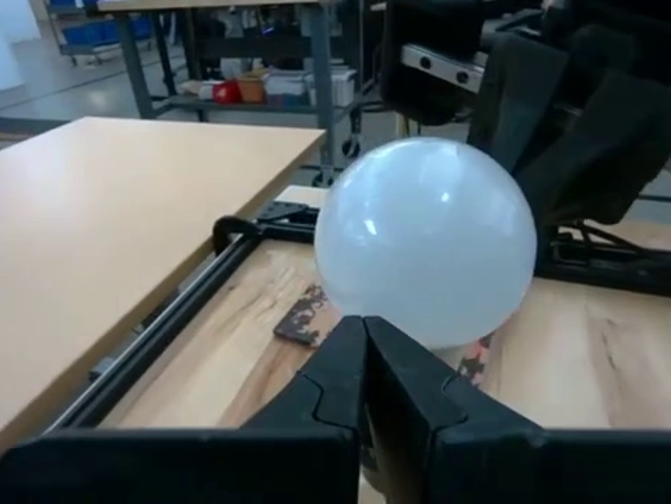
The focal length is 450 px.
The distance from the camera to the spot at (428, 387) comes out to 0.2 ft.
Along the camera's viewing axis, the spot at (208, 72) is 10.2 ft out.
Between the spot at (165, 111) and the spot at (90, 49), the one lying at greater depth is the spot at (90, 49).
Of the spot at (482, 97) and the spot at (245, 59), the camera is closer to the spot at (482, 97).
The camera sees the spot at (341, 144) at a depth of 9.7 ft.
